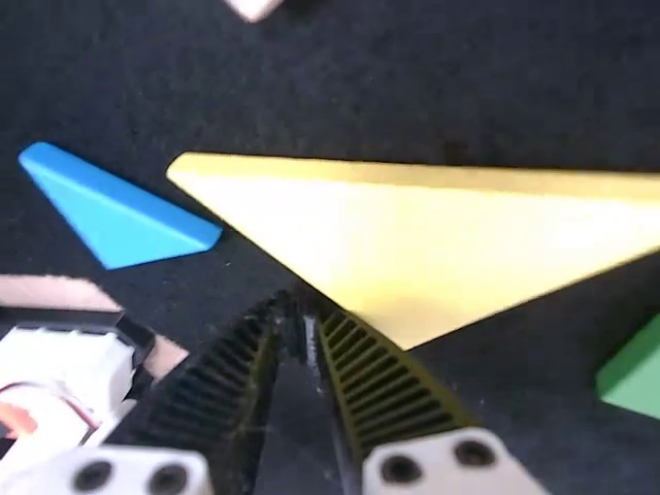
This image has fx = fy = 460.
Could you check if pixel x=302, y=191 is closer to the camera than 22 centimeters? True or false?
True
What is the distance between the camera and the yellow triangle seen at x=433, y=242? Report lengths in centimeters. Just the number.
10.0
How far away does the blue triangle seen at x=108, y=211 sit from the point where this was shot? Report lengths in centimeters. Just the number.
11.4
please estimate depth for pixel x=36, y=183
Report lengths in centimeters. Just the number.
12.4
Pixel x=295, y=48 — depth? Report lengths in centimeters. Just the number.
8.5
depth of pixel x=337, y=362
Report lengths in centimeters. Just the number.
10.3
